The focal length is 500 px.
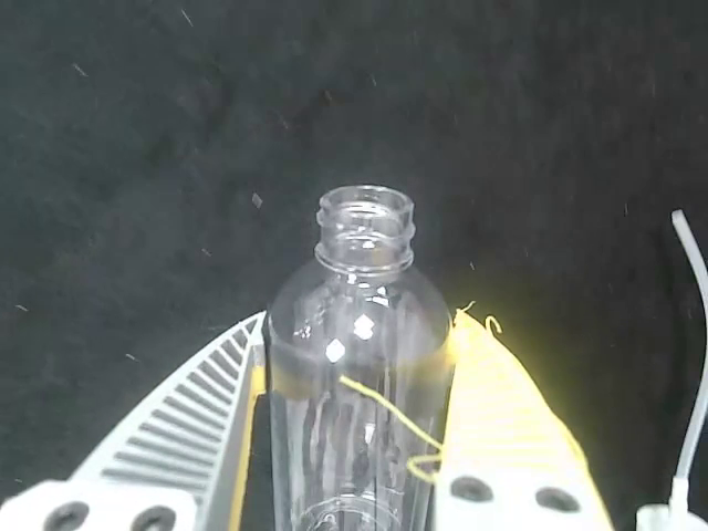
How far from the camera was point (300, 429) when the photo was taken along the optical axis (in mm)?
115

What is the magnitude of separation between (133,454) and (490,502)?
0.057 metres

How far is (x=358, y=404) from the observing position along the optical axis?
0.109 m

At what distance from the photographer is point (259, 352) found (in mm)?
116

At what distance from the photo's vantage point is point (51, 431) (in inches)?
7.23

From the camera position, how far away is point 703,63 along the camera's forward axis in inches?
6.45

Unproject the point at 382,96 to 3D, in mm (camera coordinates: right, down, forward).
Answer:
(14, -54, 168)

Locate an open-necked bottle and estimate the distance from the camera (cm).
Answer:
(362, 332), 10.9 cm

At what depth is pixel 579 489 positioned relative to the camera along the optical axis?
7.6 centimetres

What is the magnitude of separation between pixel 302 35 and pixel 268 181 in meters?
0.050

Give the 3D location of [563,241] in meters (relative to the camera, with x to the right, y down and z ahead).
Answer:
(0.075, -0.006, 0.169)

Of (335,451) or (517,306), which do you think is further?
(517,306)

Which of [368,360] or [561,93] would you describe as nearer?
[368,360]

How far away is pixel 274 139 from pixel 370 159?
0.033 metres

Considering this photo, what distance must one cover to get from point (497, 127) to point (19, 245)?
171mm

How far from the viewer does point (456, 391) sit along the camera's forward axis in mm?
102

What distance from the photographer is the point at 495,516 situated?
0.235 feet
